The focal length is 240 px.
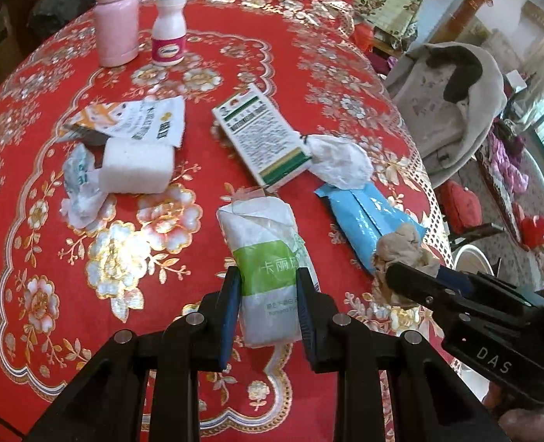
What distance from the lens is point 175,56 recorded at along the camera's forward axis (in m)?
0.254

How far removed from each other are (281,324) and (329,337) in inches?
1.51

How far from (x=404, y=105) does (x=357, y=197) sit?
2.954ft

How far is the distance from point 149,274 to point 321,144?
0.186 metres

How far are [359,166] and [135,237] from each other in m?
0.201

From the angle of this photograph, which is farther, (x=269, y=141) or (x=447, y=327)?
(x=269, y=141)

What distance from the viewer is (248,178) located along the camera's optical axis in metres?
0.220

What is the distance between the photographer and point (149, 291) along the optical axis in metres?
0.155

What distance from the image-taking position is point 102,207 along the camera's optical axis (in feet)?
0.548

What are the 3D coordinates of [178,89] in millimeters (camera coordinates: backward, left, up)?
(-247, 115, 163)

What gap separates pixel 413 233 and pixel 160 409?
167mm

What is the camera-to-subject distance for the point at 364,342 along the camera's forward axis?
0.065 m

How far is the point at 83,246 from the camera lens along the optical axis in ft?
0.490

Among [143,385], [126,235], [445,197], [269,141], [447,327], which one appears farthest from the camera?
[445,197]

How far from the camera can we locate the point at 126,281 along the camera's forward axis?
0.152 m

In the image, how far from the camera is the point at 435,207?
297mm

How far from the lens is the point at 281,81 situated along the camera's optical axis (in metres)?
0.309

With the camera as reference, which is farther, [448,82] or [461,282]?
[448,82]

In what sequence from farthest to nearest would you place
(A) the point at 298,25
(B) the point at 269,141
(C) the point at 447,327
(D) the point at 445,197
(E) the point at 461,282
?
(D) the point at 445,197 > (A) the point at 298,25 > (B) the point at 269,141 > (E) the point at 461,282 > (C) the point at 447,327

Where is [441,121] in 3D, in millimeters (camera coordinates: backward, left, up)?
(-612, -579, 335)

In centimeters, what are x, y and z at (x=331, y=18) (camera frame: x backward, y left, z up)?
(-49.0, -17.6, 58.4)

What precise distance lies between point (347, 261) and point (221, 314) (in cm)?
16.0

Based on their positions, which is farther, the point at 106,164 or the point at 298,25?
the point at 298,25
